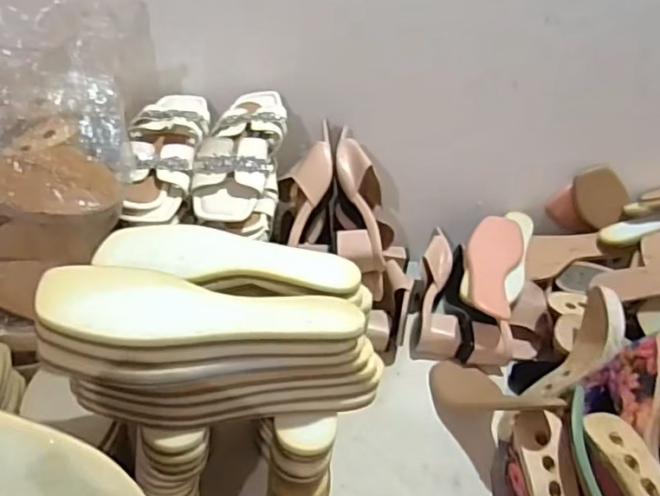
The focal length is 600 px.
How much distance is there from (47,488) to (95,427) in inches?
9.80

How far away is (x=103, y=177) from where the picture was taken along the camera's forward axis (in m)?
0.645

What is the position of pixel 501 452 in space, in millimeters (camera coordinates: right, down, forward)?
(216, 258, 758)

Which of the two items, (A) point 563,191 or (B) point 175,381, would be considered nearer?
(B) point 175,381

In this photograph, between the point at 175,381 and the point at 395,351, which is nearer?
the point at 175,381

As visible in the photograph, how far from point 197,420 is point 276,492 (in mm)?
100

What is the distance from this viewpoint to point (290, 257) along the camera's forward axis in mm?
580

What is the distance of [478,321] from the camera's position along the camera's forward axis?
88.7 cm

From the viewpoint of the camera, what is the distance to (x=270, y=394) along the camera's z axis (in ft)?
1.561

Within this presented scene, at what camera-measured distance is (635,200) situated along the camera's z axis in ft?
3.271

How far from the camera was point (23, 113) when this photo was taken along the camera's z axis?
2.163ft

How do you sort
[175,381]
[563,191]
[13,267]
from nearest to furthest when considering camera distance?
[175,381] < [13,267] < [563,191]

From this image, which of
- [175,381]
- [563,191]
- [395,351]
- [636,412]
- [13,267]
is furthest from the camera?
[563,191]

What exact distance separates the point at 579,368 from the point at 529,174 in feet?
1.199

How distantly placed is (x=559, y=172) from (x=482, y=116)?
166 mm

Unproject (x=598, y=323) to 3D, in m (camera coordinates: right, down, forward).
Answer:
(0.341, 0.095, 0.761)

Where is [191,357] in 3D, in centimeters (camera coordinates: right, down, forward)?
(-10.1, 8.0, 43.8)

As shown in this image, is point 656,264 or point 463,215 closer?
point 656,264

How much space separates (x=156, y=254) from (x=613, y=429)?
0.537 meters

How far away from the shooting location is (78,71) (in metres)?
0.632

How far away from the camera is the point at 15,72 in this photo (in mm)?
704

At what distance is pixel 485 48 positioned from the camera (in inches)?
35.82

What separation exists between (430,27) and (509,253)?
1.216 feet
